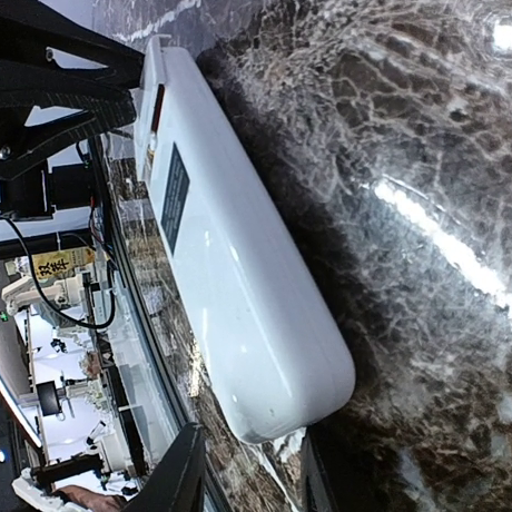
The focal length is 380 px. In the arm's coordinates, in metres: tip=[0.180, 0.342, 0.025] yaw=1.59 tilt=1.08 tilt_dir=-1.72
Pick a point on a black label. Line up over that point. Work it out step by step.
Black label: pixel (178, 180)
Spot straight below the gripper: (254, 439)
Gap right in the image ≈ -0.040 m
Gap up in the image ≈ 0.064 m
Image right, in the arm's axes = (cos(yaw), sin(yaw)) = (cos(1.59), sin(1.59)) = (-0.019, 1.000)
Image up, in the arm's axes = (-sin(yaw), cos(yaw)) = (-1.000, -0.019)
Move = gap right · image right + gap up · image up = -0.040 · (-0.019, 1.000) + 0.064 · (-1.000, -0.019) = (-0.063, -0.041) m
Target = tip + move = (0.180, 0.342) + (-0.063, -0.041) = (0.117, 0.301) m
Length of the move = √((-0.063)² + (-0.041)²) = 0.075 m
Lined up already (within 0.02 m)? 0.075 ≥ 0.02, so no
